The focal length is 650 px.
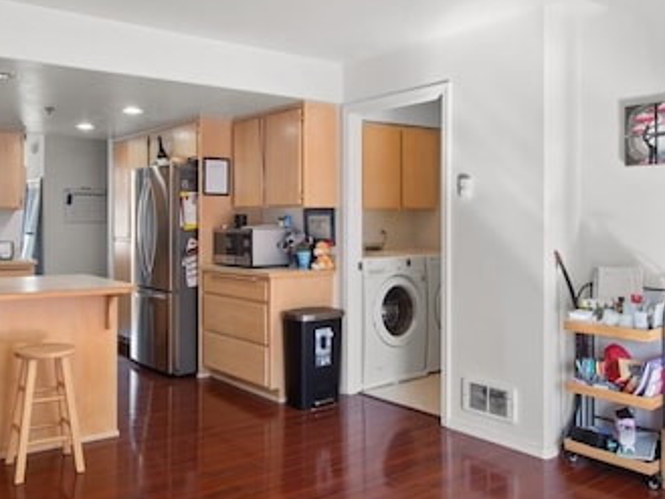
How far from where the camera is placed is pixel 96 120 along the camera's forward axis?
5.28 m

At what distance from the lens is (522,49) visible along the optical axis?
355cm

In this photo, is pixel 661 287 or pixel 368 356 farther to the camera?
pixel 368 356

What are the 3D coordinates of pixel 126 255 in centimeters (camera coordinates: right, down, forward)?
(-195, 6, 595)

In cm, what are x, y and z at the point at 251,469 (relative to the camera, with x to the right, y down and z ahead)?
(-41, 111, 324)

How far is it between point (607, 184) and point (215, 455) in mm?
2546

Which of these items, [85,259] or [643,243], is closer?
[643,243]

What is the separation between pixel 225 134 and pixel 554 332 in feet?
9.93

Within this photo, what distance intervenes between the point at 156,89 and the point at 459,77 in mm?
1892

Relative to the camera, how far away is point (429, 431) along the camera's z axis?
3901mm

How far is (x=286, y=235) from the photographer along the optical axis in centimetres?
493

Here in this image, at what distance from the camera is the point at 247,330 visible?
4679 mm

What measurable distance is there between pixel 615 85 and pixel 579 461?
1966 millimetres

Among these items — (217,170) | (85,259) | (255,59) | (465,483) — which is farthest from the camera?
(85,259)

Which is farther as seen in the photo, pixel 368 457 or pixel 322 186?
pixel 322 186

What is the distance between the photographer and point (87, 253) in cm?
671

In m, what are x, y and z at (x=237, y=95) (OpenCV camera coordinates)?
(-0.66, -1.05, 4.36)

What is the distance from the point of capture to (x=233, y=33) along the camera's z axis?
3876 millimetres

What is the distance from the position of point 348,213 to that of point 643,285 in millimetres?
1999

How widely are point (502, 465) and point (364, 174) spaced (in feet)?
7.49

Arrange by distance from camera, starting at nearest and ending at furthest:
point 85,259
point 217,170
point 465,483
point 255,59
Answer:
point 465,483, point 255,59, point 217,170, point 85,259

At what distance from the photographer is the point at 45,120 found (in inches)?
204

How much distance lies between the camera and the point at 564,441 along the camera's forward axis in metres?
3.46
